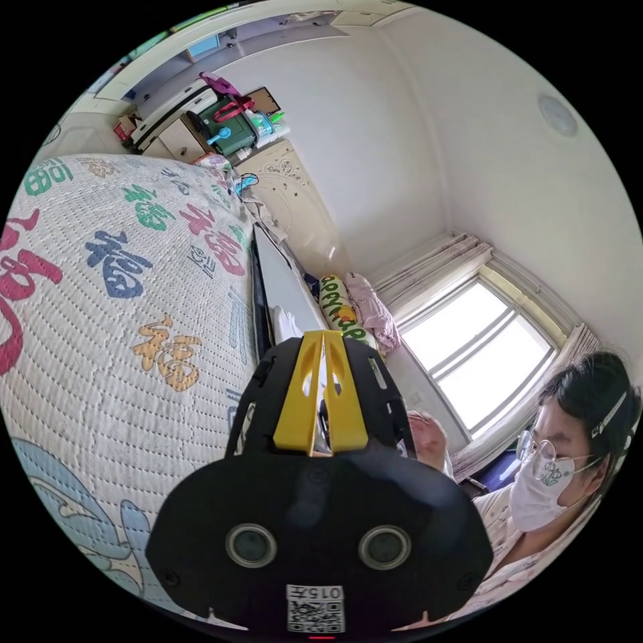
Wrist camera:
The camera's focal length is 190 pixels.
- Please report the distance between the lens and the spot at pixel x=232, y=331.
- 430 millimeters
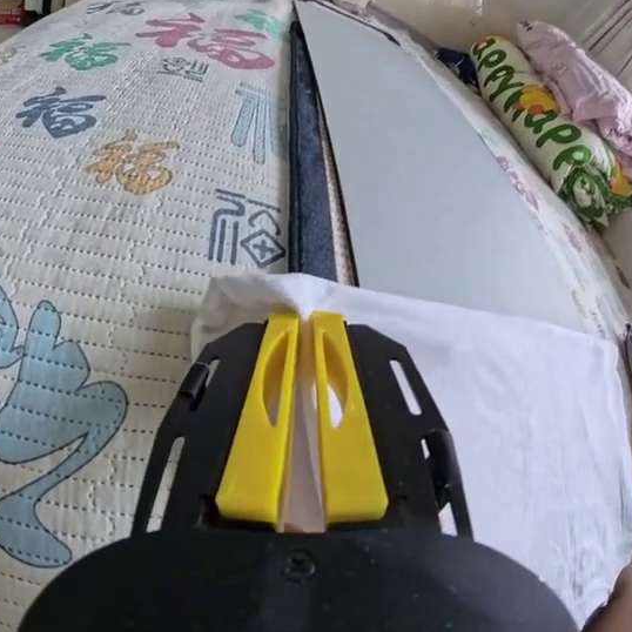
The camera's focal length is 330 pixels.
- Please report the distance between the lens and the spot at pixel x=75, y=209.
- 307 millimeters
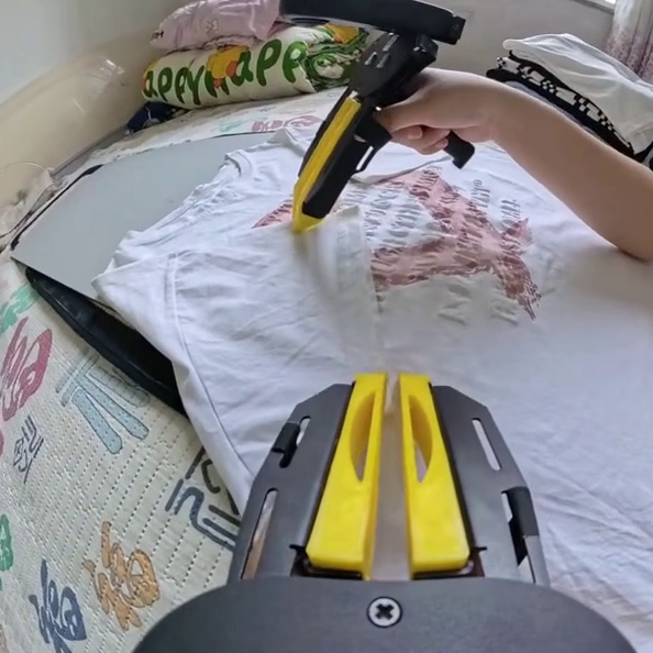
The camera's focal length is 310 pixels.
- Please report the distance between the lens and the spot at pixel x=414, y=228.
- 501 millimeters
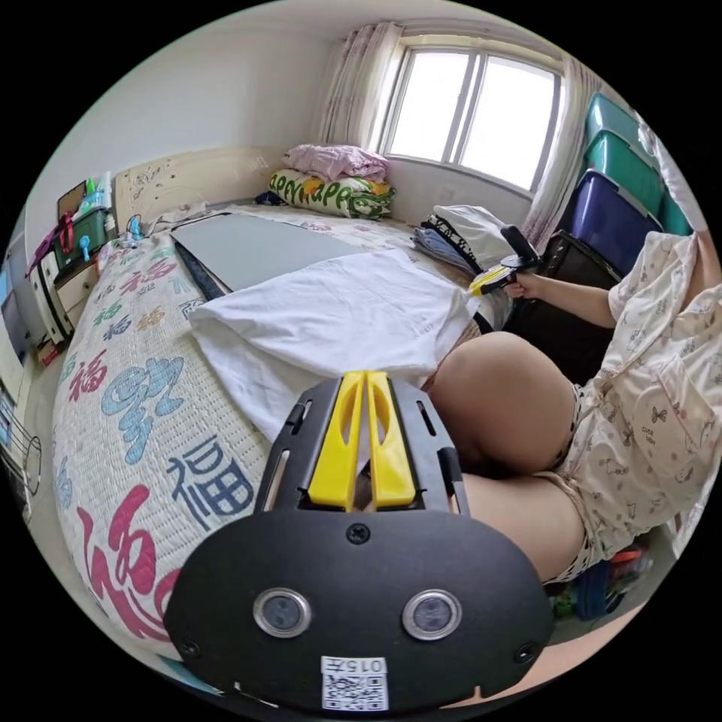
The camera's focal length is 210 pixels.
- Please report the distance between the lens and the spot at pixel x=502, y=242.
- 1016 millimeters
